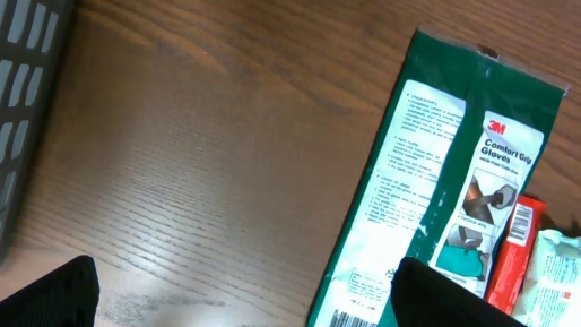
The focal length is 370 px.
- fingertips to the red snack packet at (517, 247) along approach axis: 164 mm.
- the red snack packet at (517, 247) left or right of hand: Right.
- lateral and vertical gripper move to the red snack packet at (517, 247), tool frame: 229 mm to the right / 135 mm down.
